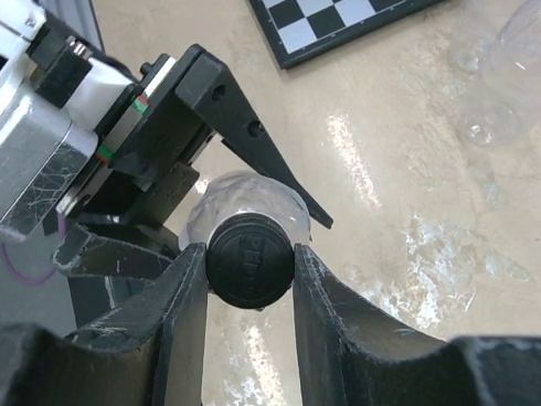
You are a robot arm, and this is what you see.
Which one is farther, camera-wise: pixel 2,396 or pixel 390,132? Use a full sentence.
Looking at pixel 2,396 and pixel 390,132, the one further back is pixel 390,132.
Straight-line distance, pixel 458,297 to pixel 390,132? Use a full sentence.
The Euclidean distance from pixel 458,297 to pixel 390,132 measures 18.0 centimeters.
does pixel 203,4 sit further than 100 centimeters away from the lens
No
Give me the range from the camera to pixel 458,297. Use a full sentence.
The distance between the camera and pixel 458,297 comes out to 41.3 centimeters.
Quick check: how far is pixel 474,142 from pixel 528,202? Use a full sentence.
As the crow flies, pixel 474,142 to pixel 528,202 is 7.7 centimeters.
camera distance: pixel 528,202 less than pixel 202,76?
No
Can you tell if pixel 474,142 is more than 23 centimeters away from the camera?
Yes
